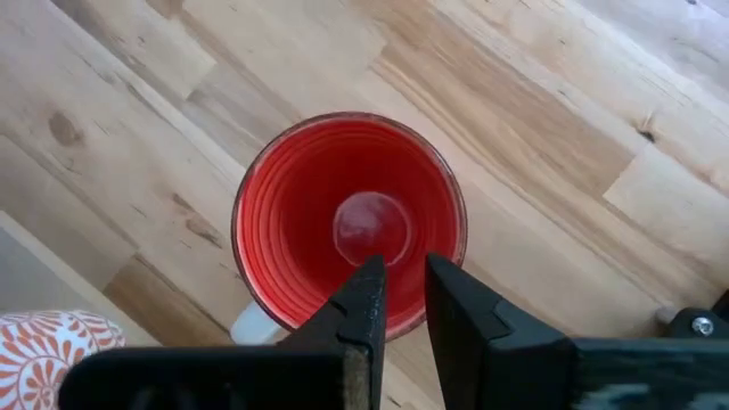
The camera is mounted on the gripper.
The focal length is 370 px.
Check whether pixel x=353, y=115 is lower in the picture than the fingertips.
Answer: no
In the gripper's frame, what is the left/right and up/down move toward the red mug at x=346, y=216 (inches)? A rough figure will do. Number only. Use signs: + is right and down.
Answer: -1, 1
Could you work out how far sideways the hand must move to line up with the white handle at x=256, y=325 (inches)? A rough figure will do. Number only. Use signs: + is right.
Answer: -2
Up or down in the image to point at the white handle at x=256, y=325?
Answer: down
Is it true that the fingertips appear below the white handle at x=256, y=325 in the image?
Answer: no
